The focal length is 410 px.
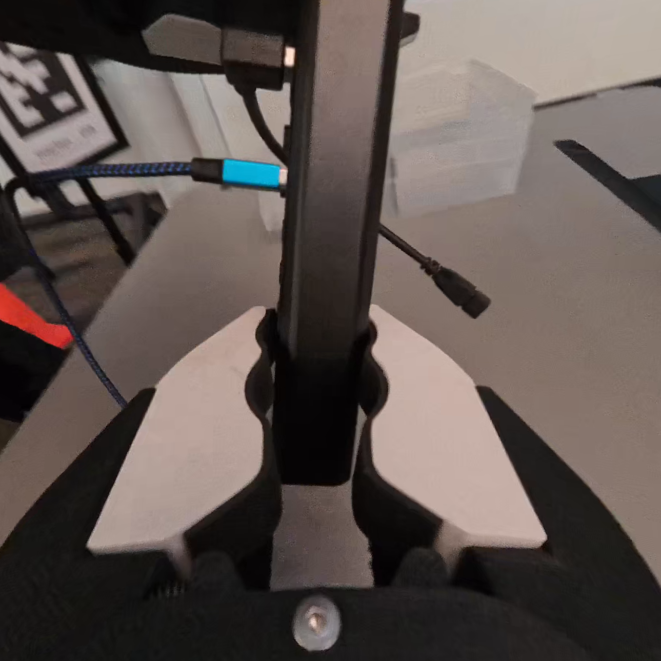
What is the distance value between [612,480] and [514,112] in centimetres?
34.5

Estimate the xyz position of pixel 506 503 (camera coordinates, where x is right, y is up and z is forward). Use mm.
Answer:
(29, -28, 68)

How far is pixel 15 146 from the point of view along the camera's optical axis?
0.729 metres

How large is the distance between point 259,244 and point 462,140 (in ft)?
0.845

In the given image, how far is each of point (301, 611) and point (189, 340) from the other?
37.5 cm

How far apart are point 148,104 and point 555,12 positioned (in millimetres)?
2354

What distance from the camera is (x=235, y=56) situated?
12.8cm

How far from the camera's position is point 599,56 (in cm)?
245.5

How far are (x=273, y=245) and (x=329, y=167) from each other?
422 mm

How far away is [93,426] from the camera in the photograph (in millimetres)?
341

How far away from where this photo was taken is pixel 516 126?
417 mm

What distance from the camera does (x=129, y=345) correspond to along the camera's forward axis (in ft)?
1.371

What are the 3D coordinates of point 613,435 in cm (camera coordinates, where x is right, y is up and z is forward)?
(16.3, -6.1, 24.2)

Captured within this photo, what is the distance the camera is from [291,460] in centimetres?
11.6

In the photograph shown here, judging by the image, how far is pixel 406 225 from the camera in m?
0.473

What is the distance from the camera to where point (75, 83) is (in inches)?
31.20

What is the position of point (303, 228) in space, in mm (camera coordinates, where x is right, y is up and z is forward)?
(-7, 24, 99)

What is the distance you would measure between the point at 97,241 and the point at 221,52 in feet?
9.610
